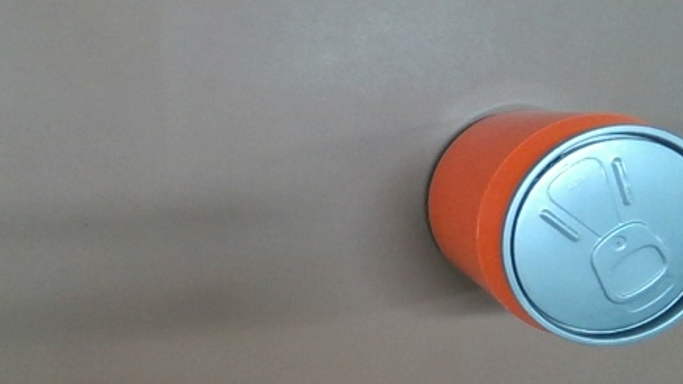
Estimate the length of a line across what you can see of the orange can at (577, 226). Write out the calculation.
True span ≈ 16.9 cm
Endpoints: (575, 339), (581, 113)
Span in the image = √((581 − 575)² + (339 − 113)²) = 226 px
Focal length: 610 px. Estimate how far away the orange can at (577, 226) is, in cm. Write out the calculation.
Depth = focal length × true span / span in the image = 610 × 16.9 / 226 = 45.6 cm
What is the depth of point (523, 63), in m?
0.602
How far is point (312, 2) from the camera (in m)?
0.594
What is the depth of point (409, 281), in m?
0.655
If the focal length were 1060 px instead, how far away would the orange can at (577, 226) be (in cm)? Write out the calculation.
Depth = focal length × true span / span in the image = 1060 × 16.9 / 226 = 79.3 cm
